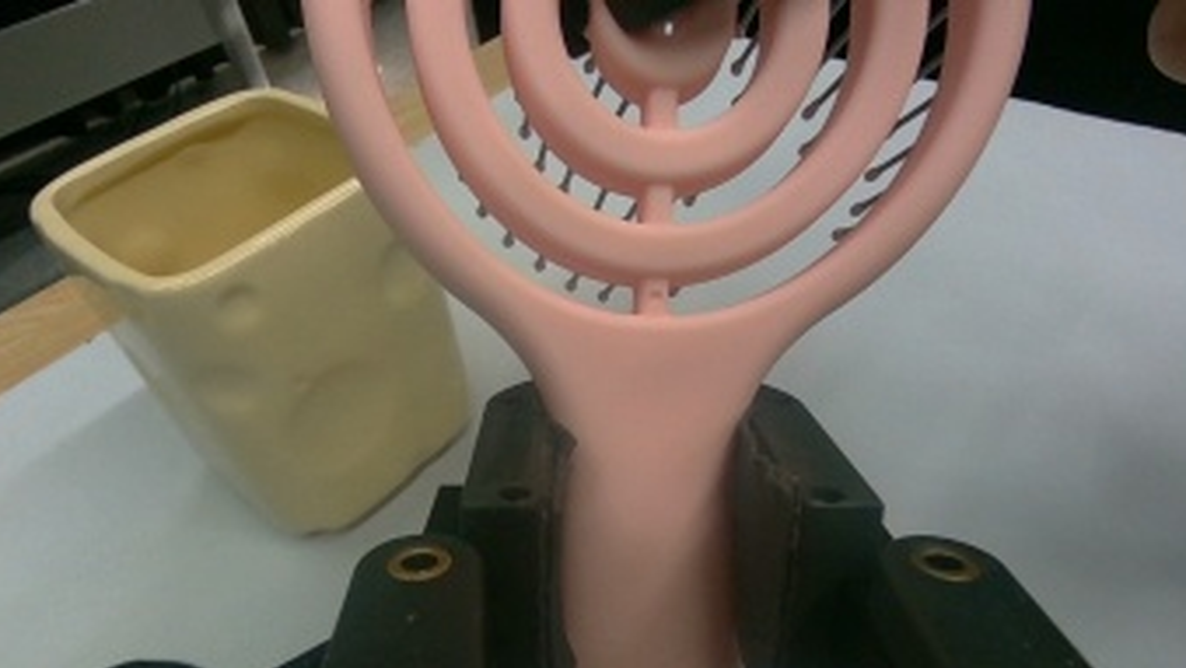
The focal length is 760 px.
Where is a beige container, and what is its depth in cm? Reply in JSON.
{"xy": [285, 327], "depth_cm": 19.5}
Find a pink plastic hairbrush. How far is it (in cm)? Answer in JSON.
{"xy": [645, 372], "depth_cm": 7.7}
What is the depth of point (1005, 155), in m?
0.367
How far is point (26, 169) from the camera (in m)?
1.760
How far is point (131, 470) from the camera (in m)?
0.287
